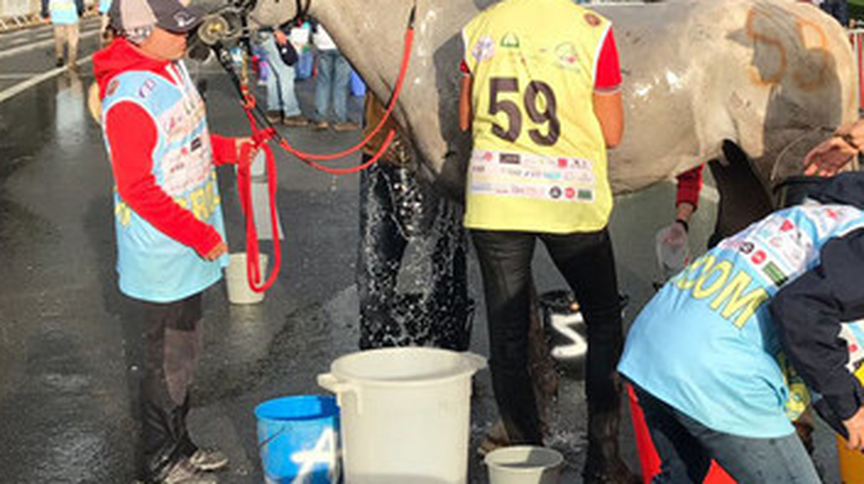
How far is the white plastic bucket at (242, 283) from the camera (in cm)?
926.6
